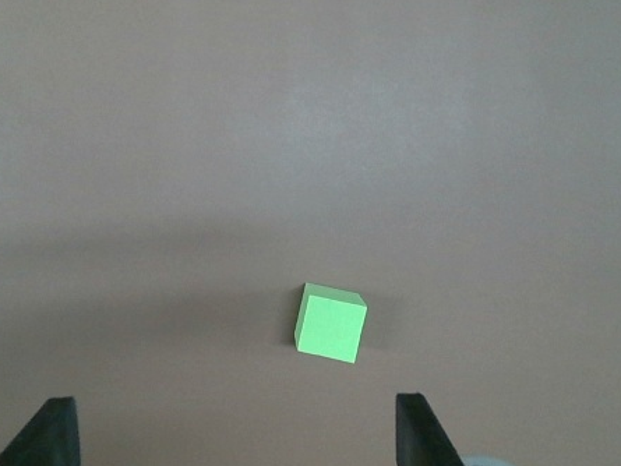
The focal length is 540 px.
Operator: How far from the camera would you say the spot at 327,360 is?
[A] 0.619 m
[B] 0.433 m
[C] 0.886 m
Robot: [A] 0.619 m
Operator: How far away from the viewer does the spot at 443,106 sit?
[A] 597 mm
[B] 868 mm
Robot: [A] 597 mm
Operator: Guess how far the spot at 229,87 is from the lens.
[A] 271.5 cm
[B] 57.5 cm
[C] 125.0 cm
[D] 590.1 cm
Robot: [B] 57.5 cm
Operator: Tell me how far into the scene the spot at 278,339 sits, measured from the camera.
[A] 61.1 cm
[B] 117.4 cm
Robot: [A] 61.1 cm
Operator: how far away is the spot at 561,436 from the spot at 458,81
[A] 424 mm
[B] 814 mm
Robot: [A] 424 mm
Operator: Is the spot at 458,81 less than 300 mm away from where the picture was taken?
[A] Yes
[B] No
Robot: [B] No
